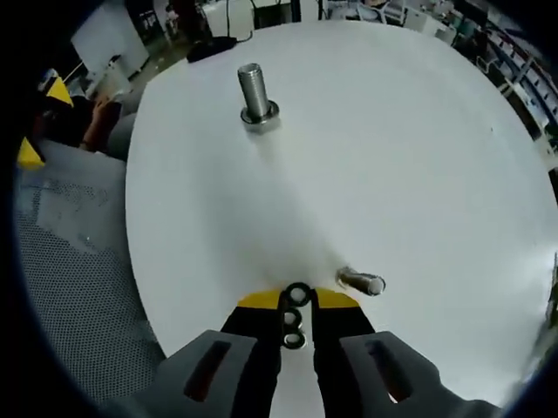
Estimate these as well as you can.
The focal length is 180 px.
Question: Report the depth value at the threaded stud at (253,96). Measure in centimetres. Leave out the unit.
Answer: 12.9

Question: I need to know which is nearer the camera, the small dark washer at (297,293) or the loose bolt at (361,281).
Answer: loose bolt

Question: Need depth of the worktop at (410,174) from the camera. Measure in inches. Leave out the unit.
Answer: 5.5

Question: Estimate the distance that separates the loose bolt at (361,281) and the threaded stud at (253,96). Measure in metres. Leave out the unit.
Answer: 0.151

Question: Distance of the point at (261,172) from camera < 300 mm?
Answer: Yes.

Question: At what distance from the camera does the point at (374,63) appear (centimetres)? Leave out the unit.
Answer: 20.3

